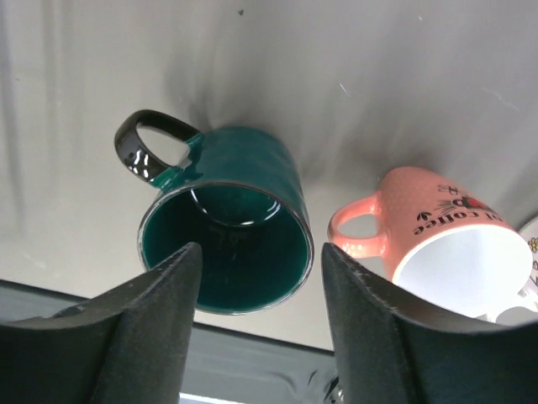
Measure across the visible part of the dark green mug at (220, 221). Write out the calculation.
Actual size ≈ 11.3 cm
Edge pixels: (200, 132), (241, 313)
Size in the image = √((241 - 200)² + (313 - 132)²) = 186 px
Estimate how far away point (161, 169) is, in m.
0.158
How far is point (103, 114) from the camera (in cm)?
21.5
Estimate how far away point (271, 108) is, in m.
0.212
